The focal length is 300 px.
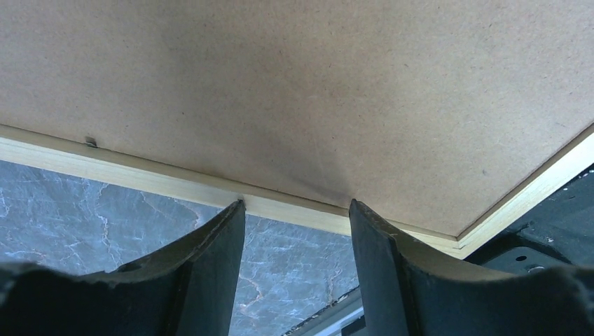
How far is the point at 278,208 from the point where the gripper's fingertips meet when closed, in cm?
1.1

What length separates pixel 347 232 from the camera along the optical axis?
166mm

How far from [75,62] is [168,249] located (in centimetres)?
8.0

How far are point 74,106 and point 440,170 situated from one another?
0.16 metres

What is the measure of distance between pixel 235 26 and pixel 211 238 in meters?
0.07

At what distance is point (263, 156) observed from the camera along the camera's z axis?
0.452ft

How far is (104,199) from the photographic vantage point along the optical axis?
6.95 inches

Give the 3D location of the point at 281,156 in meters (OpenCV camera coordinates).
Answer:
(-0.009, -0.006, 0.137)

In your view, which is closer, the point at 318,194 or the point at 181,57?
the point at 181,57

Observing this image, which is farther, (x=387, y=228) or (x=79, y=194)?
(x=79, y=194)

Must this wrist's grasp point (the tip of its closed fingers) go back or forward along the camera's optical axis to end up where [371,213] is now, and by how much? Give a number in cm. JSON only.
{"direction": "back", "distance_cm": 2.7}

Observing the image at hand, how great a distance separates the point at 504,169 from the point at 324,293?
17.2 cm

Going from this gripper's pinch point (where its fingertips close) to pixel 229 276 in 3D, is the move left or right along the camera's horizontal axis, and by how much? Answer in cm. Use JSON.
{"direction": "left", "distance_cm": 2.5}

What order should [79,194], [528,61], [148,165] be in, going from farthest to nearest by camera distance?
[79,194] → [148,165] → [528,61]

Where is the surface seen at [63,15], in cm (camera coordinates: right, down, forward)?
(-7.9, -5.1, 10.0)

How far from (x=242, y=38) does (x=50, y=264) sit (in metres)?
0.25

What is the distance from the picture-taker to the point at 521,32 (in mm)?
97

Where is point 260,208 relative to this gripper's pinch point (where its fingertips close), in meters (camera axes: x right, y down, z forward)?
(-0.019, 0.002, 0.006)

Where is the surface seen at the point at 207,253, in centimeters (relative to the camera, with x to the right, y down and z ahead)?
(-2.7, 2.4, 8.8)

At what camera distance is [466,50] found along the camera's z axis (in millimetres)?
102

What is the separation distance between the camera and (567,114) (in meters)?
0.12

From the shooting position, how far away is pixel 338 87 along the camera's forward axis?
0.372 feet

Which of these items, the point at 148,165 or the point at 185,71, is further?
the point at 148,165

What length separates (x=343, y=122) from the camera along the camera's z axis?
0.406ft

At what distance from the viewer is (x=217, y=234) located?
99 mm

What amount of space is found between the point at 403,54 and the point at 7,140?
0.538ft

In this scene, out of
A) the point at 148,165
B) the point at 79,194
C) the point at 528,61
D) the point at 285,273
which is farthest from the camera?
the point at 285,273
